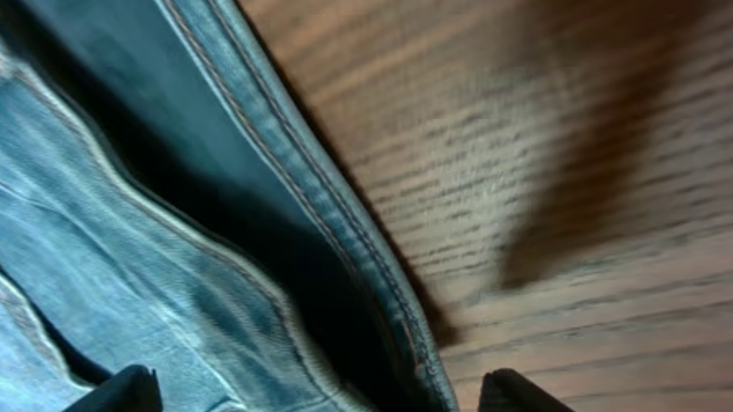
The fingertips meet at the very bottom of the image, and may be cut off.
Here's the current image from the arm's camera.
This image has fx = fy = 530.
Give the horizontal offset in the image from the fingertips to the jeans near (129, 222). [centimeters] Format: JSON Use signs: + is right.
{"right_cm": -3.9}
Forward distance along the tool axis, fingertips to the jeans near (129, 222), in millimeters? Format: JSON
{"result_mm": 25}
